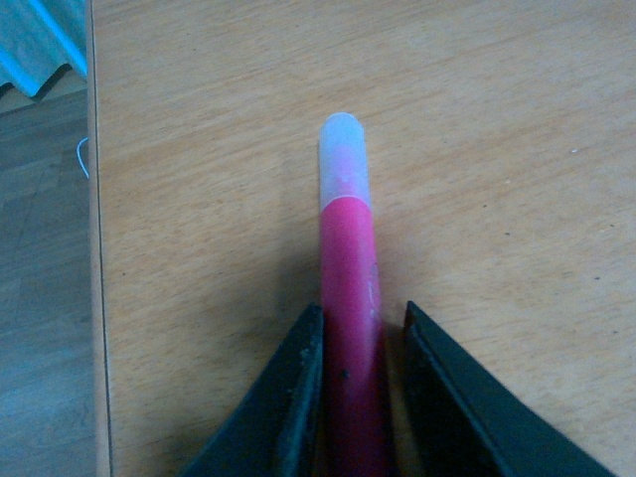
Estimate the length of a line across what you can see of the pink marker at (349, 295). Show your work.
Real size ≈ 1.3 cm
Edge pixels: (321, 298), (378, 293)
Apparent size = √((378 − 321)² + (298 − 293)²) = 57 px
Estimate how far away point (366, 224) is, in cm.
10.1
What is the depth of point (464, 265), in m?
0.109
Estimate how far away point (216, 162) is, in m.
0.139
